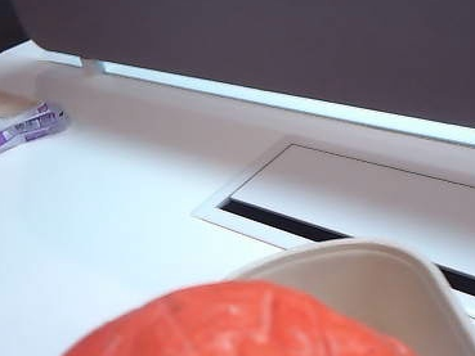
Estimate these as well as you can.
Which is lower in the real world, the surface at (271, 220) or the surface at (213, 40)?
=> The one that's lower is the surface at (271, 220).
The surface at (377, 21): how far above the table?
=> Relative to the table, the height of the surface at (377, 21) is 0.099 m.
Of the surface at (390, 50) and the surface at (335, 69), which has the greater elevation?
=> Of the surface at (390, 50) and the surface at (335, 69), the surface at (390, 50) is higher.
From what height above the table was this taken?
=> The camera is 0.233 m above the table.
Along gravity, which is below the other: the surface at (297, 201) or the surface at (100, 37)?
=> The one that's lower is the surface at (297, 201).
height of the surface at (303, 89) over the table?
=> Relative to the table, the height of the surface at (303, 89) is 0.032 m.
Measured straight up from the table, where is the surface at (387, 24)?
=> The surface at (387, 24) is 0.097 m above the table.
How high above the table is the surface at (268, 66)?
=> Measured up from the table, the surface at (268, 66) is at 0.049 m.
